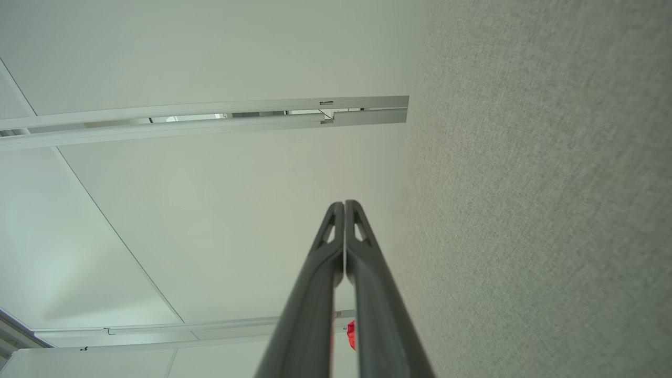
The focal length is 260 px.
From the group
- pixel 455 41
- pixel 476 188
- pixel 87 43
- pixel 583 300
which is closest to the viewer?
pixel 583 300

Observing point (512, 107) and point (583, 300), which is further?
point (512, 107)

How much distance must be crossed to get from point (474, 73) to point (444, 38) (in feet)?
0.262

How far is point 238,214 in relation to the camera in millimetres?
900

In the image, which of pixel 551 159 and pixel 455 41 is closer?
pixel 551 159

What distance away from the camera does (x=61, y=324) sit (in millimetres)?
1249

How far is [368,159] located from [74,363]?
1765 millimetres

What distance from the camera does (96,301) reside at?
1.150 meters

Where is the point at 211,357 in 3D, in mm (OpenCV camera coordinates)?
(-607, 831, 1238)

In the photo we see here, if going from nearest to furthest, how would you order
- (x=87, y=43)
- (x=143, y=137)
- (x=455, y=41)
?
(x=455, y=41) < (x=87, y=43) < (x=143, y=137)

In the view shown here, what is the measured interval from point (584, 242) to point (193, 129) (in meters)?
0.812

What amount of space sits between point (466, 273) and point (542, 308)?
8.1cm

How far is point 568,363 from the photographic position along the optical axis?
14.3 centimetres

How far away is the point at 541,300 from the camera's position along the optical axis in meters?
0.159

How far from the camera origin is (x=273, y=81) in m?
0.658

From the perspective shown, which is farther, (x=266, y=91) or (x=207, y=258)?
(x=207, y=258)

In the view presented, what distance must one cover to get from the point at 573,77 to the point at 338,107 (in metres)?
0.609

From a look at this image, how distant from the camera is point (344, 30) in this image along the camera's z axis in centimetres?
59.9

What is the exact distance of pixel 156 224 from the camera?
908 millimetres

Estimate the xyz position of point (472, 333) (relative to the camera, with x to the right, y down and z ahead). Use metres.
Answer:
(0.127, 0.136, 0.238)

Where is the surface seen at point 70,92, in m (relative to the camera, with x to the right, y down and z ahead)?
(-0.689, -0.248, 0.639)

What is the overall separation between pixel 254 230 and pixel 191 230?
0.226m

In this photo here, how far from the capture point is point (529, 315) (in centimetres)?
16.9
